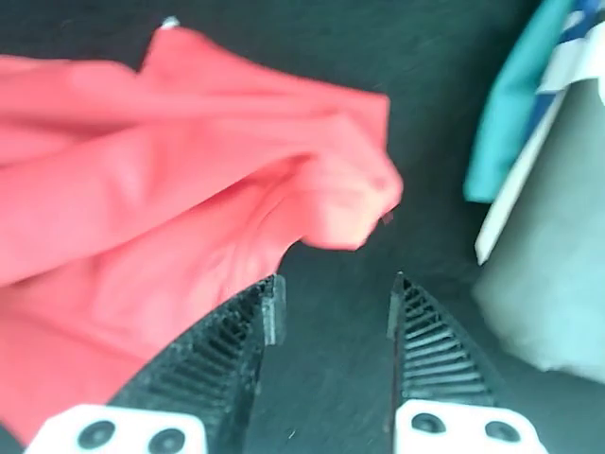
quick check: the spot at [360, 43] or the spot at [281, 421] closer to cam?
The spot at [360, 43]
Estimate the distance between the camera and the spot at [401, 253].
About 23.9 cm
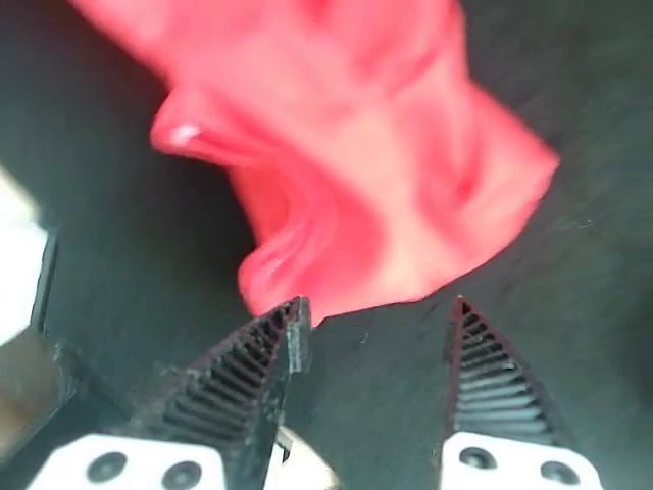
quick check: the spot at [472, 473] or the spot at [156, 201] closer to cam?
The spot at [472, 473]
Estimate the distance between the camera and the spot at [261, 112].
About 22.0 cm
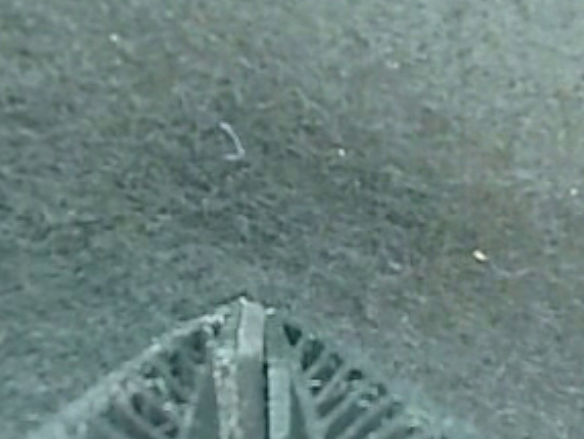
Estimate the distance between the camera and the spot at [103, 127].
About 12.5 cm
